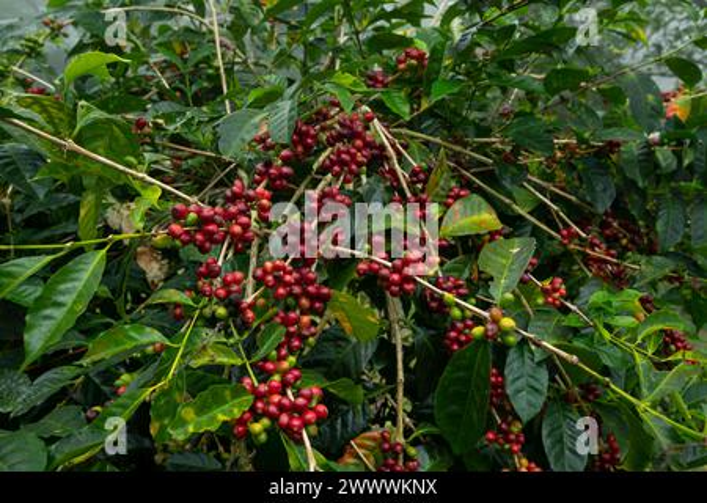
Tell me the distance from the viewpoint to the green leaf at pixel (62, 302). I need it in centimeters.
74.8 centimetres

